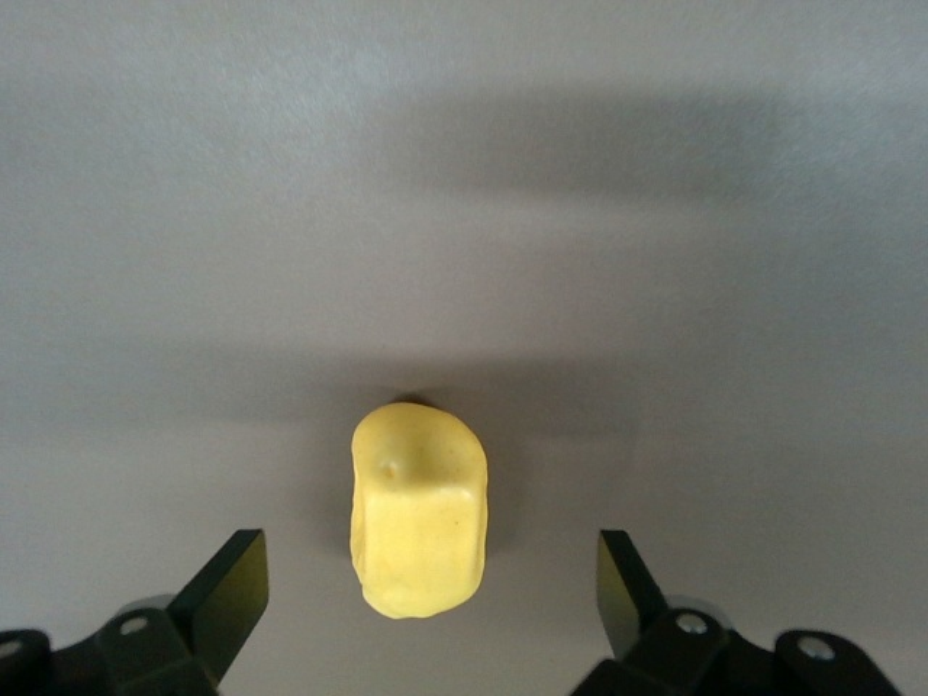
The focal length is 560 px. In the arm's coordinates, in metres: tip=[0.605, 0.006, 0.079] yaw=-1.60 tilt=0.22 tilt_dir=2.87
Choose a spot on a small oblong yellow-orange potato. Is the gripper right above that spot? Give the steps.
Small oblong yellow-orange potato: at (421, 460)
Spot straight below the gripper: (440, 520)
Error right in the image ≈ -0.007 m
Error up in the image ≈ 0.019 m
Image right, in the arm's axes = (cos(yaw), sin(yaw)) = (cos(-1.60), sin(-1.60)) = (-0.029, -1.000)
Image up, in the arm's axes = (-sin(yaw), cos(yaw)) = (1.000, -0.029)
Move = error right × image right + error up × image up = -0.007 × (-0.029, -1.000) + 0.019 × (1.000, -0.029) = (0.019, 0.006) m
Target = tip + move = (0.605, 0.006) + (0.019, 0.006) = (0.624, 0.012) m
Length of the move = √(0.019² + 0.006²) = 0.01992 m
Lined up (within 0.02 m)? 0.01992 < 0.02, so yes
